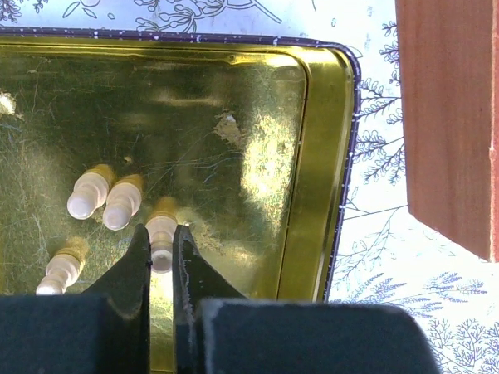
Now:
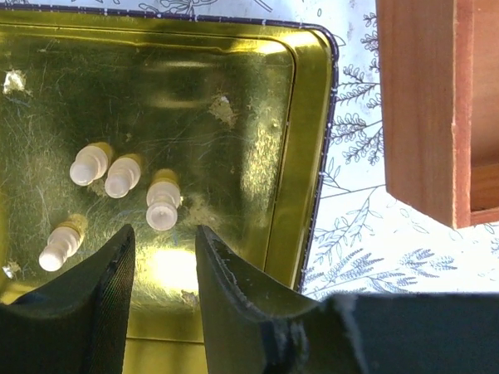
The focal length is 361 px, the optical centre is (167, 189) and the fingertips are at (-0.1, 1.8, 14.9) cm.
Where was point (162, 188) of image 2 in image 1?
[163, 224]
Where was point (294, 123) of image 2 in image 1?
[307, 142]
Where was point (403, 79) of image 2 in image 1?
[428, 94]
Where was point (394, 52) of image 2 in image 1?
[418, 65]
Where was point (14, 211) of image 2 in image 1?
[9, 240]
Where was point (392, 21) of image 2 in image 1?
[416, 32]
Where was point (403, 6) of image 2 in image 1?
[429, 16]
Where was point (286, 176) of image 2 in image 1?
[299, 198]
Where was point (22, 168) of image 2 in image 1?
[16, 196]
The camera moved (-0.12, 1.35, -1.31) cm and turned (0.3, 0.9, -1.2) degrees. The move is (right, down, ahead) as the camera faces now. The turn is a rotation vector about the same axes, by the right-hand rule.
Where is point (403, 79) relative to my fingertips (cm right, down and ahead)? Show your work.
Same point in image 1: (428, 94)
Lens distortion: small
Without the rotation = (428, 94) rotated by (-0.3, -0.9, 1.2) degrees = (421, 102)
Parallax in y = 102 - 79 = 23 px
Pixels from centre = 102 - 189 = -87 px
Depth = (focal length × move down - pixels from centre × move ahead) / parallax = (361 × 1.35 - (-87) × (-1.31)) / 23 = (487.35 - 113.97) / 23 = 373.38 / 23 = 16.2 cm
Right of the camera = (x - centre x) × depth / focal length = (403 - 167) × 16.2 / 361 = 10.6 cm
Down from the camera = (y - centre y) × depth / focal length = (79 - 189) × 16.2 / 361 = -4.9 cm
Offset = (right, down, depth) - fingertips = (10.6, -4.9, 16.2) - (-0.1, 1.8, 14.9) = (10.7, -6.7, 1.3) cm
Between the fingers? no
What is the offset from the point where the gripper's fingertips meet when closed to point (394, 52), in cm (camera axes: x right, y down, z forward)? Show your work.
Same point in image 1: (418, 65)
Lens distortion: small
Without the rotation = (418, 65) rotated by (-0.3, -0.9, 1.2) degrees = (412, 74)
Parallax in y = 74 - 52 = 22 px
Pixels from centre = 74 - 189 = -115 px
Depth = (focal length × move down - pixels from centre × move ahead) / parallax = (361 × 1.35 - (-115) × (-1.31)) / 22 = (487.35 - 150.65) / 22 = 336.7 / 22 = 15.3 cm
Right of the camera ≈ 9.8 cm
Down from the camera ≈ -5.9 cm
Offset = (right, down, depth) - fingertips = (9.8, -5.9, 15.3) - (-0.1, 1.8, 14.9) = (9.9, -7.7, 0.4) cm
Between the fingers? no
